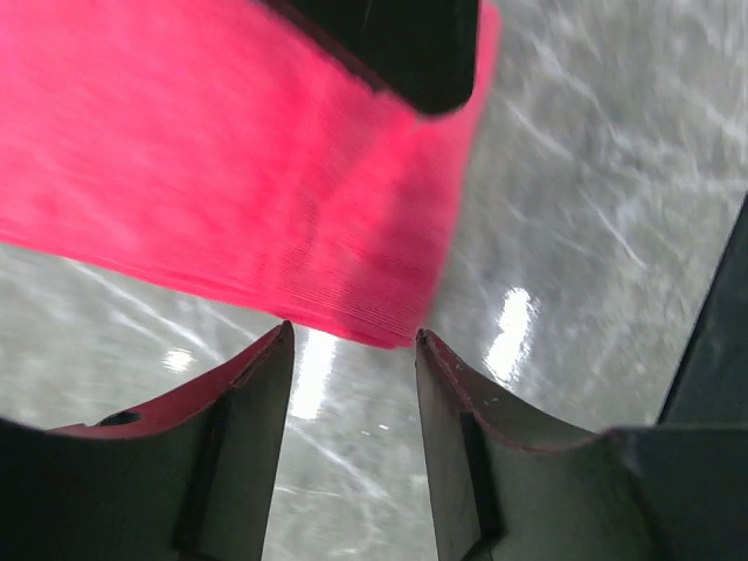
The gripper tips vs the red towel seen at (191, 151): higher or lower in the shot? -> The gripper tips are lower in the shot.
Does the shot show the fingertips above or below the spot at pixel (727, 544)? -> In the shot, the fingertips are above the spot at pixel (727, 544).
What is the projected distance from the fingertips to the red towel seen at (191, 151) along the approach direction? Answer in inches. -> Along where the gripper points, the separation between its tips and the red towel seen at (191, 151) is 4.8 inches.
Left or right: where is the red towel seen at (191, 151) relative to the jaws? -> Aligning the TCP with the red towel seen at (191, 151) requires a shift to the left.
